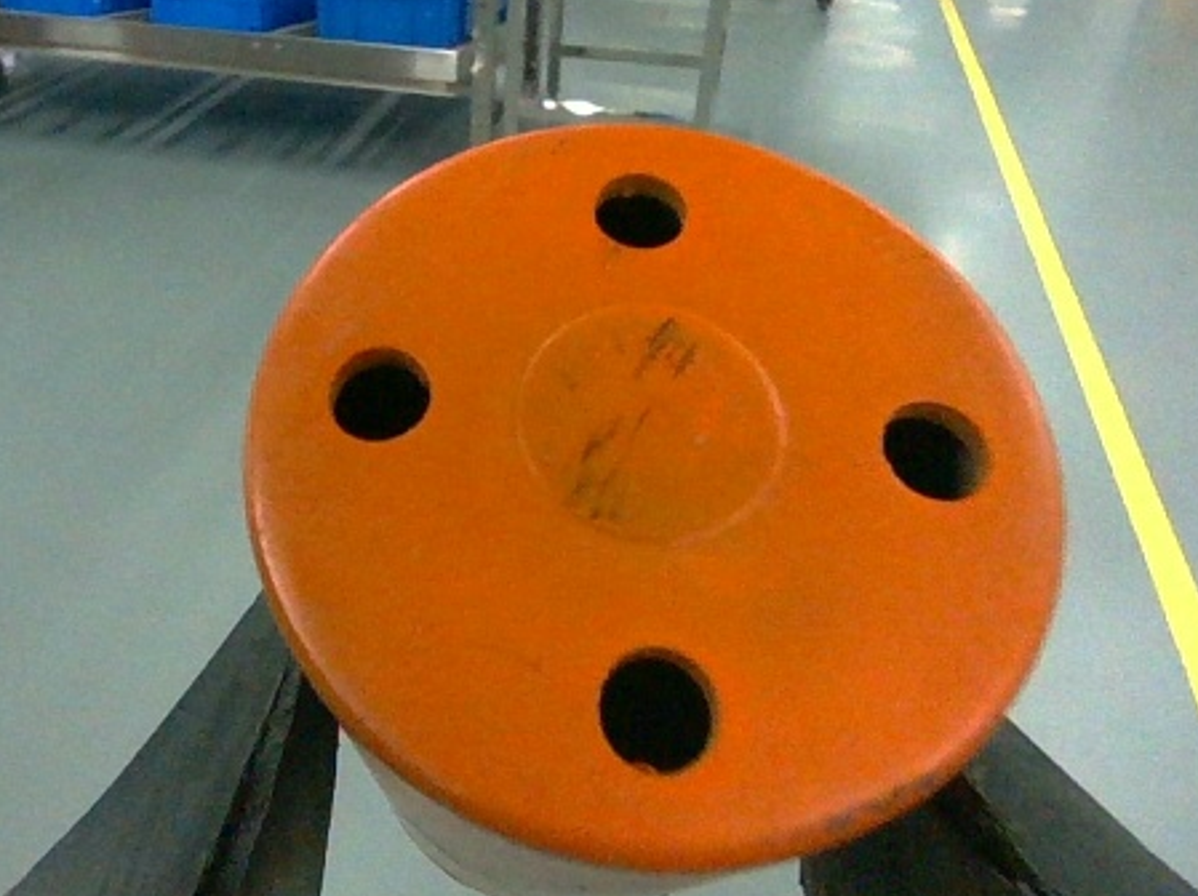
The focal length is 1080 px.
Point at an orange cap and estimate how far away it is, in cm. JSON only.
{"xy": [649, 468], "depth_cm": 6.4}
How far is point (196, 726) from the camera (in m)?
0.073
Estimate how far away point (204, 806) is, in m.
0.068
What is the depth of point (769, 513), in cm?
6.4
